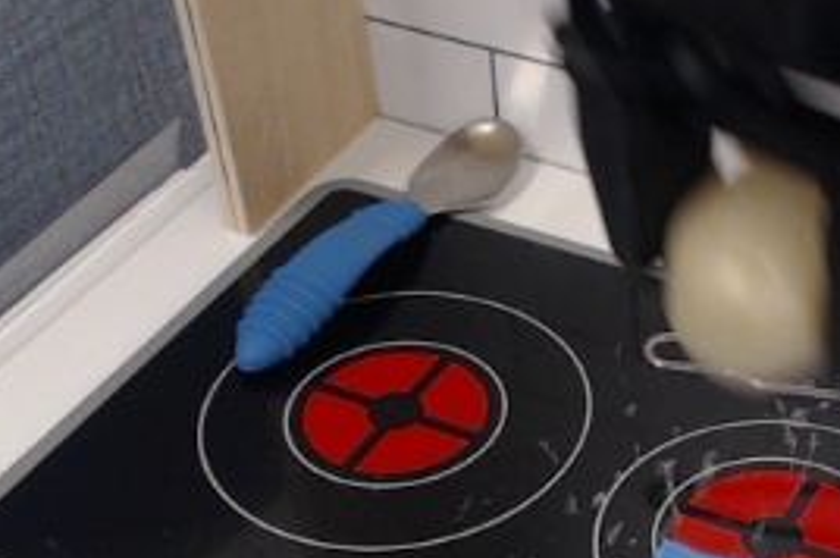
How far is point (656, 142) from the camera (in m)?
0.384
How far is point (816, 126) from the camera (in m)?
0.350
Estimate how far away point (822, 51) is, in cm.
33.4
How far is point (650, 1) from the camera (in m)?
0.347
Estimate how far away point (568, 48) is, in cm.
36.6
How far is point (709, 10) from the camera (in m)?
0.337
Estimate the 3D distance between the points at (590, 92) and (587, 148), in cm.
1.5
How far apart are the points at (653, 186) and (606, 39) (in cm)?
3.4
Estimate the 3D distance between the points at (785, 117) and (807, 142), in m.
0.006
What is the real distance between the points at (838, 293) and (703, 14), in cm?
5.7
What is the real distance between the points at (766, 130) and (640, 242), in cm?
4.6
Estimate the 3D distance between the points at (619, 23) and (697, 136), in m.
0.036
